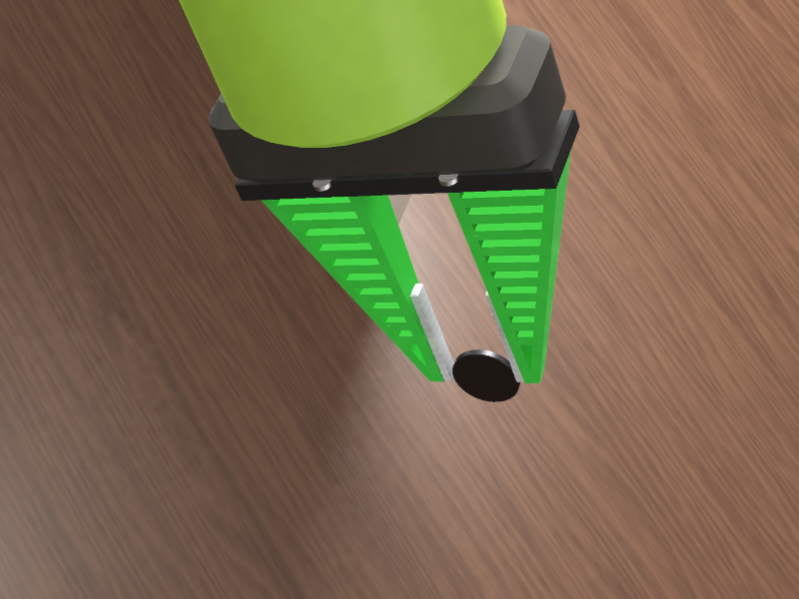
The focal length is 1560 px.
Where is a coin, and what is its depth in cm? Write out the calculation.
Position in the image: (485, 375)
Endpoints: (453, 364), (519, 386)
Size in the image = √((519 − 453)² + (386 − 364)²) = 70 px
True size ≈ 1.9 cm
Distance from the camera = focal length × true size ÷ size in the image = 1560 × 1.9 ÷ 70 = 42.3 cm
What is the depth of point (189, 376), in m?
1.367
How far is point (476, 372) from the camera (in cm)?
43.5
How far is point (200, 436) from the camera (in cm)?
134.4
